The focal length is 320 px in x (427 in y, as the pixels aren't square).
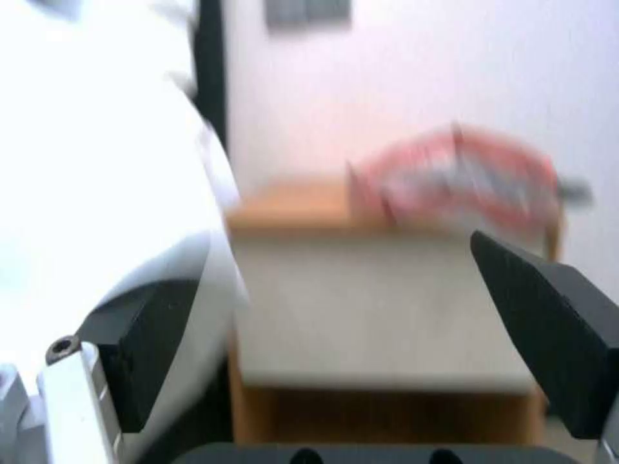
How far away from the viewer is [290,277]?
384mm

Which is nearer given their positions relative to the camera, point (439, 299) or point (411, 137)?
point (439, 299)

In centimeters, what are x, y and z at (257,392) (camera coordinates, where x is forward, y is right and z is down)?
(45.6, -7.7, 17.2)

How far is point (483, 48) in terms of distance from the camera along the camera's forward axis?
0.635 metres

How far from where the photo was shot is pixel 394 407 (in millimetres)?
702

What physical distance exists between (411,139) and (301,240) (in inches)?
16.08

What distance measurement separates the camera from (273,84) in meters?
0.685

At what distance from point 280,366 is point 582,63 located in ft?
2.363

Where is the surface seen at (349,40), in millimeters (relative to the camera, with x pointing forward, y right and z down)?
(656, 80, -299)

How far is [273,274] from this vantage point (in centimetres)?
38.5

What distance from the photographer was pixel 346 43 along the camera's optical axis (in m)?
0.658

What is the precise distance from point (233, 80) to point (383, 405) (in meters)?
0.629

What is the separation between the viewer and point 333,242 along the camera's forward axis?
36.9cm

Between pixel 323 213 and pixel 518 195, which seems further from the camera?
pixel 323 213

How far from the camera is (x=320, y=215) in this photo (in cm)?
37.4

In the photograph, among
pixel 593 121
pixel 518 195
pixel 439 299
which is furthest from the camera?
pixel 593 121

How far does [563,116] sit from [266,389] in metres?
0.698

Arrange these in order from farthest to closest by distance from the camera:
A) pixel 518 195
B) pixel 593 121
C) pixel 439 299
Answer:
pixel 593 121, pixel 439 299, pixel 518 195

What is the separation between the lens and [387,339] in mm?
390

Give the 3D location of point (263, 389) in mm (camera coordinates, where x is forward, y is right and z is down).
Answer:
(473, -71, 175)

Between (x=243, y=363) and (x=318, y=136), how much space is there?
1.354ft

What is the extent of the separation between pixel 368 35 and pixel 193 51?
0.348m
